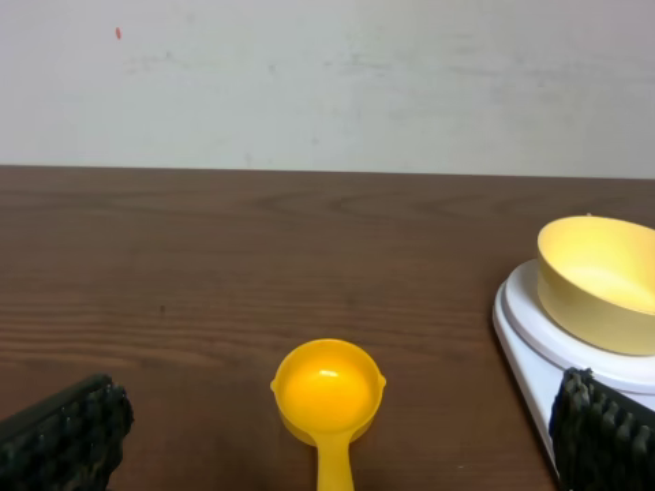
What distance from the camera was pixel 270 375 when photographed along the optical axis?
305 mm

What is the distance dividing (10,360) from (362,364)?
0.803 feet

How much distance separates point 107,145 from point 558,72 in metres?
0.591

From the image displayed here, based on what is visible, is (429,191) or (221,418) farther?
(429,191)

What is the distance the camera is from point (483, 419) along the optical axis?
27.7 centimetres

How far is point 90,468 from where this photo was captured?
3.26 inches

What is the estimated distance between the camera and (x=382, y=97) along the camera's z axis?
1.853 feet

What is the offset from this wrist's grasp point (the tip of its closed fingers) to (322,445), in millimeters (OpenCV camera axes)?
(-5, 73, 141)

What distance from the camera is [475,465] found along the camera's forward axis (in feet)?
0.826

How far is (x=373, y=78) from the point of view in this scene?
1.811ft

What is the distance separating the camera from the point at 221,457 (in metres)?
0.254

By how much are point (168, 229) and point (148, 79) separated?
0.669ft

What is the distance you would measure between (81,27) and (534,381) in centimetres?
57.8

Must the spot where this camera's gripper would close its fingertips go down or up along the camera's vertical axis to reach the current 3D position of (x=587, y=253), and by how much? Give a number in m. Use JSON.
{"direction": "up", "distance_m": 0.028}

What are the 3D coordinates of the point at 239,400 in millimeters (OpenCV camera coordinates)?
(-57, 100, 288)

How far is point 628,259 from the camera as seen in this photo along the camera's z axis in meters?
0.333

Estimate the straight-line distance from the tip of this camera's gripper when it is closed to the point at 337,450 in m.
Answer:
0.158

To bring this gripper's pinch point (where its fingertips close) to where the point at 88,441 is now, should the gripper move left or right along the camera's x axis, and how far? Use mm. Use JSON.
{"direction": "left", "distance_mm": 46}

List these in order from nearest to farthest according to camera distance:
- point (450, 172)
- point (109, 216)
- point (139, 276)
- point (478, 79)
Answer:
point (139, 276) < point (109, 216) < point (478, 79) < point (450, 172)

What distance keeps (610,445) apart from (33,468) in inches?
3.73

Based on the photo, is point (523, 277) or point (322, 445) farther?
point (523, 277)

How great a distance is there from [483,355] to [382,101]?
1.194 feet

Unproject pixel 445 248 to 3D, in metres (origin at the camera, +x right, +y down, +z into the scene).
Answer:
(0.121, 0.003, 0.451)

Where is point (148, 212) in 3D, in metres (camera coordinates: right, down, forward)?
(-0.199, -0.037, 0.501)

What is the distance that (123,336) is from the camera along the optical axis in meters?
0.335

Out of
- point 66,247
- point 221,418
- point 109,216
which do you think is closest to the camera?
point 221,418

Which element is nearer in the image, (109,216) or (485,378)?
(485,378)
